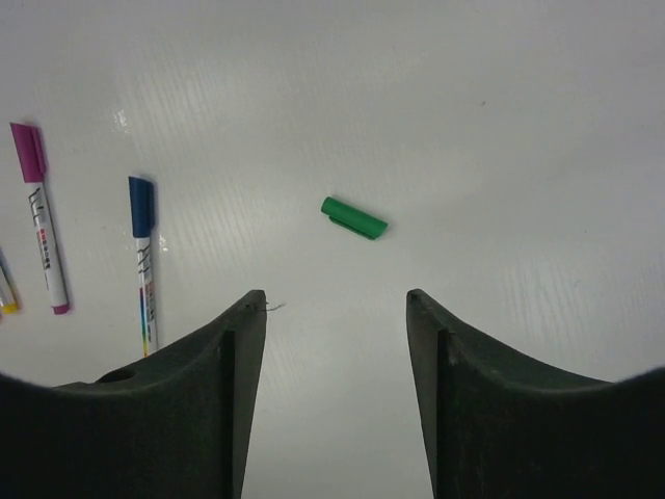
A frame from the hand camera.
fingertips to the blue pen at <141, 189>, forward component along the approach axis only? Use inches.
4.9 inches.
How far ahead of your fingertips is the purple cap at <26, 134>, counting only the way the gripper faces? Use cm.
16.0 centimetres.
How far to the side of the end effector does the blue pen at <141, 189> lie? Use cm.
13.2 centimetres left.
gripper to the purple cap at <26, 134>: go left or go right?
Left.
